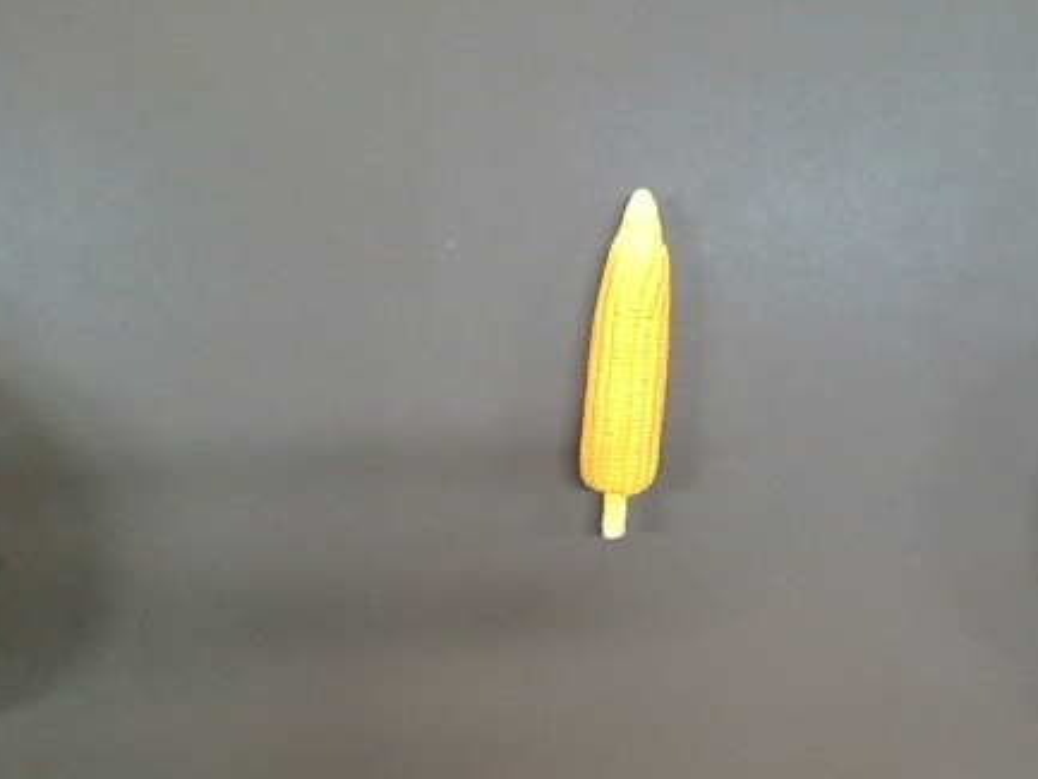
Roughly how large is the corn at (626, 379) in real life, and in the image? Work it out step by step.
Physical size ≈ 21.4 cm
Edges: (611, 538), (644, 190)
Size in pixels = √((644 - 611)² + (538 - 190)²) = 350 px
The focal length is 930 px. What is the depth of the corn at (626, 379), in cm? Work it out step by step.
Distance from the camera = focal length · physical size / size in pixels = 930 · 21.4 / 350 = 56.9 cm
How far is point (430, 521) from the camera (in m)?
0.615
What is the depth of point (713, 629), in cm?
62.8
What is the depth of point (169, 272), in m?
0.581
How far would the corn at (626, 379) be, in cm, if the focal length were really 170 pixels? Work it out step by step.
Distance from the camera = focal length · physical size / size in pixels = 170 · 21.4 / 350 = 10.4 cm
